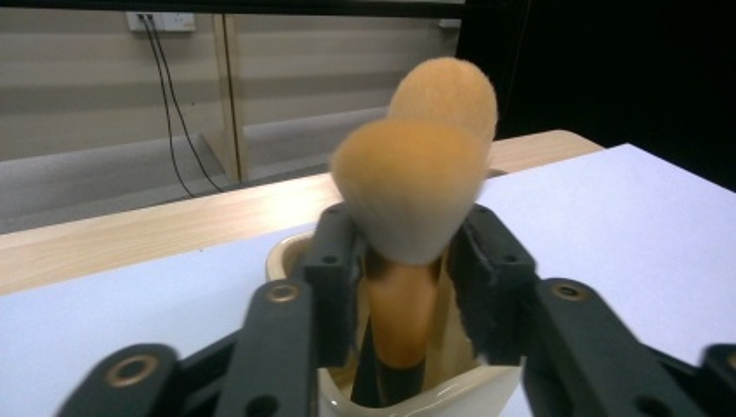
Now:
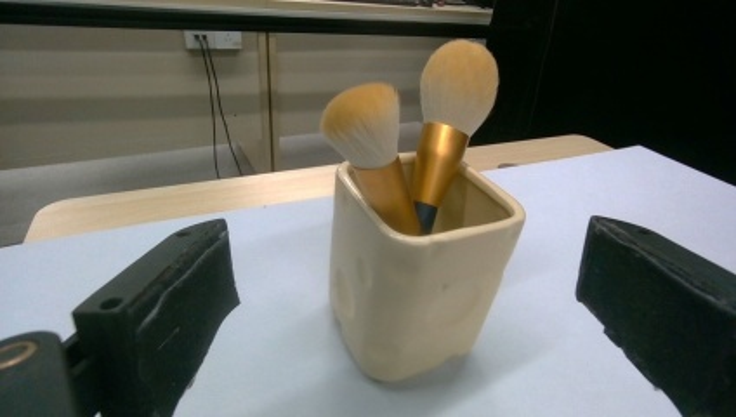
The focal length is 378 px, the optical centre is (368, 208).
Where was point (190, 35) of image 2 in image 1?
[133, 15]
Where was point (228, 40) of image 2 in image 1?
[178, 21]
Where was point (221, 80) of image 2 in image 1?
[172, 66]
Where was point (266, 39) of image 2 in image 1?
[222, 19]
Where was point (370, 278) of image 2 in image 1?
out of view
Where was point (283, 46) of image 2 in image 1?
[243, 27]
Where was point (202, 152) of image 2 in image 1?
[157, 144]
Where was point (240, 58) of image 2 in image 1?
[193, 40]
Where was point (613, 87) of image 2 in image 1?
[591, 71]
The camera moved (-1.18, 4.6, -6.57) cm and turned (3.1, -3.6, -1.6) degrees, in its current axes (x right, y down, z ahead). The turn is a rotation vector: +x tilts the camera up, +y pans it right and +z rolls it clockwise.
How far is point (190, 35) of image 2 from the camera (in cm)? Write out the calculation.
Match in image 1: (133, 15)
Lens distortion: small
Corrected for the turn = (133, 15) rotated by (-3.1, 3.6, 1.6) degrees = (175, 41)
Shift in x = 175 - 190 = -15 px
Pixels from centre = 175 - 368 = -193 px
Depth = (focal length * move right - pixels from centre * move ahead) / shift = (378 * (-1.18) - (-193) * (-6.57)) / (-15) = (-446.04 - 1268.01) / (-15) = -1714.05 / (-15) = 114.3 cm
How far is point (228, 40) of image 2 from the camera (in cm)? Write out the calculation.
Match in image 1: (178, 21)
Lens distortion: small
Corrected for the turn = (178, 21) rotated by (-3.1, 3.6, 1.6) degrees = (216, 46)
Shift in x = 216 - 228 = -12 px
Pixels from centre = 216 - 368 = -152 px
Depth = (focal length * move right - pixels from centre * move ahead) / shift = (378 * (-1.18) - (-152) * (-6.57)) / (-12) = (-446.04 - 998.64) / (-12) = -1444.68 / (-12) = 120.4 cm
